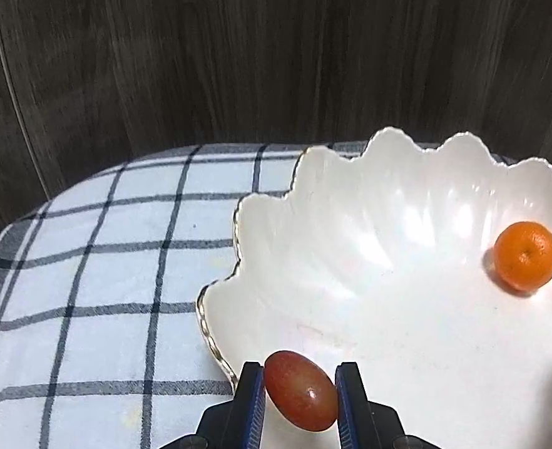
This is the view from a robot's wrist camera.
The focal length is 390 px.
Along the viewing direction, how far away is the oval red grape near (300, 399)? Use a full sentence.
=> From the look of it, the oval red grape near (300, 399) is 10.1cm from the camera.
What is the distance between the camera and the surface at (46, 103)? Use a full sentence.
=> The distance from the camera to the surface at (46, 103) comes out to 31.5cm.
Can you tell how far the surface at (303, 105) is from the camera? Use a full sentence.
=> From the look of it, the surface at (303, 105) is 60.7cm from the camera.
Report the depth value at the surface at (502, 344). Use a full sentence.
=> The surface at (502, 344) lies at roughly 19.3cm from the camera.
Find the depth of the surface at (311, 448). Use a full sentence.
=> In this image, the depth of the surface at (311, 448) is roughly 13.2cm.
